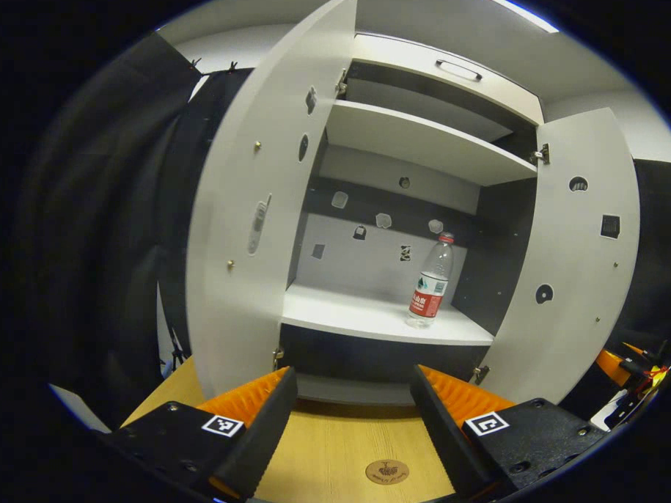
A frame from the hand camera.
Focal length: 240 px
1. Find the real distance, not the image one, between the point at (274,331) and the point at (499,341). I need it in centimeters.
The distance is about 45.4 cm.
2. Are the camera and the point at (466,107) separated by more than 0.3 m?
Yes
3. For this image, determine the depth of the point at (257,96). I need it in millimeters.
Approximately 117 mm.
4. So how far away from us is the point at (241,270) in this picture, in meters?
0.186 m from the camera.
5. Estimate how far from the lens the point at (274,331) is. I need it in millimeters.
Around 349 mm.
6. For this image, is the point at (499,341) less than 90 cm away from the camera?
Yes
